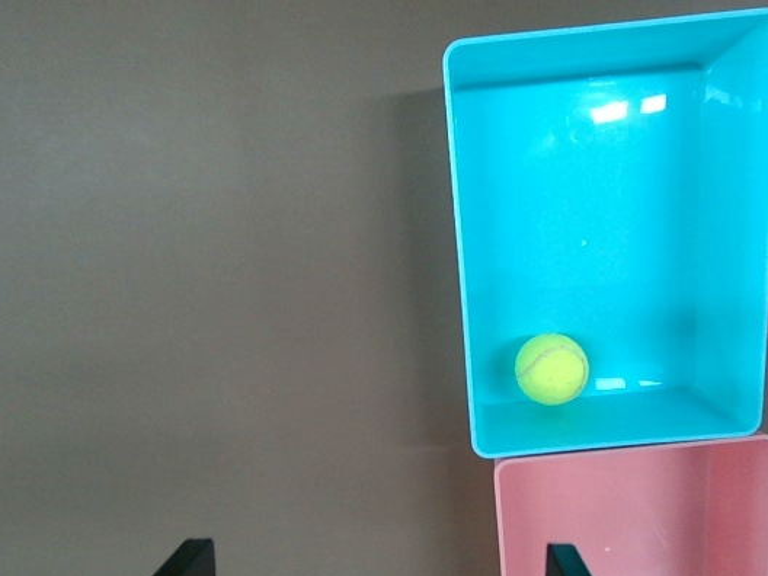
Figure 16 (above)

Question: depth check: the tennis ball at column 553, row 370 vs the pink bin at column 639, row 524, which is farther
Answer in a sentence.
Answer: The pink bin is farther.

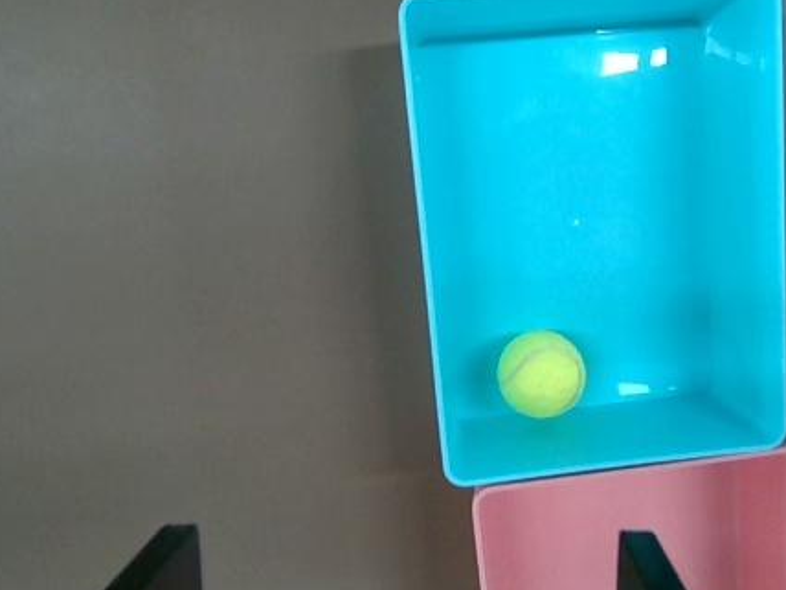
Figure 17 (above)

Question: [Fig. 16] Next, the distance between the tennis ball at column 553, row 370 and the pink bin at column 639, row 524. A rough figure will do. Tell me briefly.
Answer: Straight line: 0.23m.

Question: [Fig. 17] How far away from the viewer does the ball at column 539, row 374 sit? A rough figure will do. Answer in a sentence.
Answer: The depth is 0.51m.

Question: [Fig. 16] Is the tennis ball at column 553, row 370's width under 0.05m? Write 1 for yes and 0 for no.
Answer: 0

